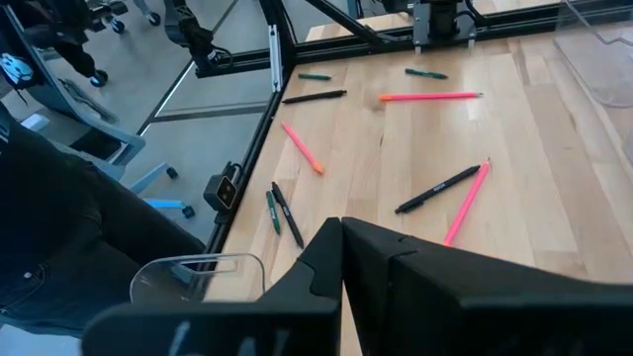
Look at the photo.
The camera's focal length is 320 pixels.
Tell me the distance between the spot at pixel (182, 216) and the spot at pixel (130, 29). (Unit: m) The distance of the spot at pixel (182, 216) from the spot at pixel (130, 29) is about 3.650 m.
Which lies at a shorter distance from the camera: the spot at pixel (501, 49) or the spot at pixel (130, 29)? In the depth comparison of the spot at pixel (501, 49) and the spot at pixel (130, 29), the closer one is the spot at pixel (501, 49).
Camera-to-spot at pixel (286, 16) range in m? The spot at pixel (286, 16) has a depth from the camera of 0.742 m.
Depth reading at the spot at pixel (335, 249) in m? The distance from the camera to the spot at pixel (335, 249) comes out to 0.077 m.
How far apart are the spot at pixel (510, 162) and the spot at pixel (454, 82) in real space, point to point in m? Going straight from the spot at pixel (510, 162) to the spot at pixel (454, 82) covers 0.217 m.
How far is the spot at pixel (182, 216) from me, looking through this camera in m? Looking through the camera, the spot at pixel (182, 216) is about 1.753 m away.
Which has the lower depth value, the spot at pixel (454, 82) or the spot at pixel (510, 162)? Of the spot at pixel (454, 82) and the spot at pixel (510, 162), the one in front from the camera's view is the spot at pixel (510, 162).
How much is the distance from the spot at pixel (335, 249) to the spot at pixel (501, 49) in m? Taking depth into account, the spot at pixel (335, 249) and the spot at pixel (501, 49) are 0.727 m apart.
